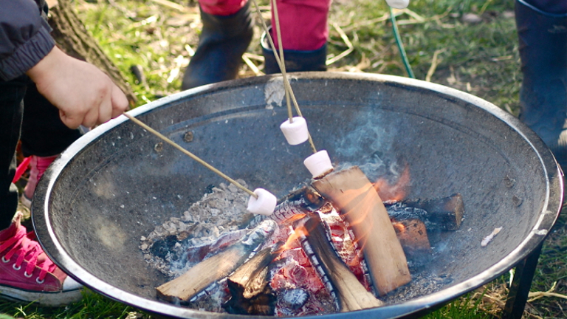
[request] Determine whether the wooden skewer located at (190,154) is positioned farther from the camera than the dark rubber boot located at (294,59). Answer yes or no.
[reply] no
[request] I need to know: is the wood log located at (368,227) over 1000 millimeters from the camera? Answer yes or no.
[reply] no
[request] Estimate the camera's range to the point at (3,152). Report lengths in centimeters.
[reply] roughly 93.5 centimeters
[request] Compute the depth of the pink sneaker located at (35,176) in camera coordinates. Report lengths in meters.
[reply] roughly 1.117 meters
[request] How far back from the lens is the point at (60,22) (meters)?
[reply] roughly 1.193 meters
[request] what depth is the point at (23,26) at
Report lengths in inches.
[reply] roughly 29.2 inches
